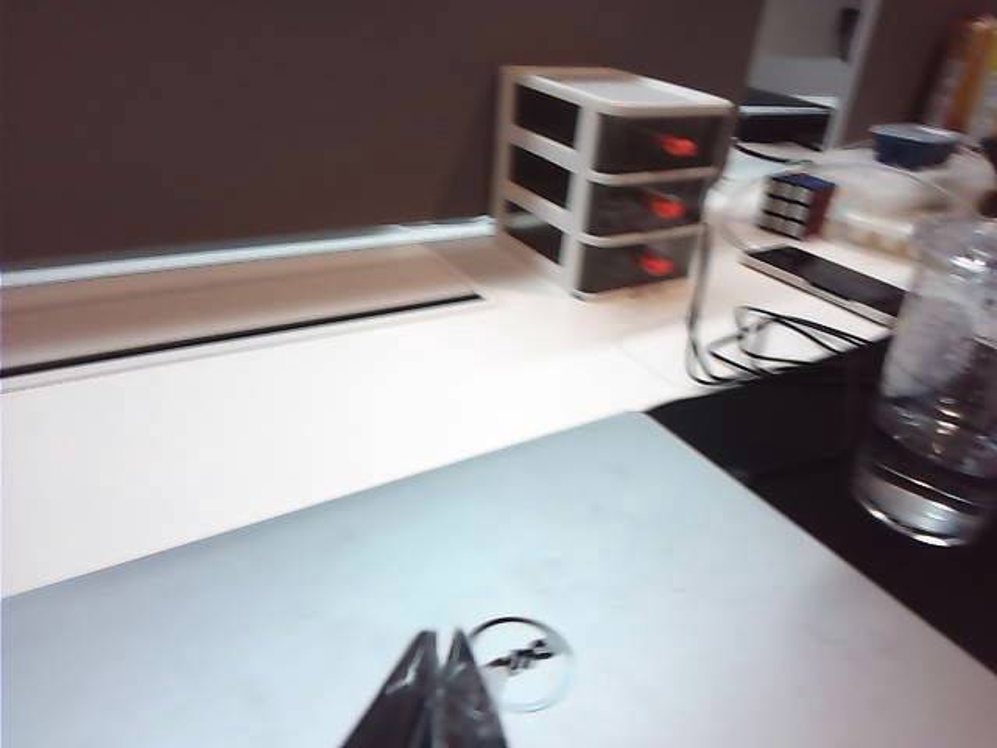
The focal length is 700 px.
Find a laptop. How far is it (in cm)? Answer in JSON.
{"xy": [622, 575], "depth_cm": 29.9}
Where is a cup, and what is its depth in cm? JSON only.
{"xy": [937, 390], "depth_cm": 33.8}
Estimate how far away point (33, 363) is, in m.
0.435
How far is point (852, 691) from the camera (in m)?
0.260
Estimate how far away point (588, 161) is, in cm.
55.2
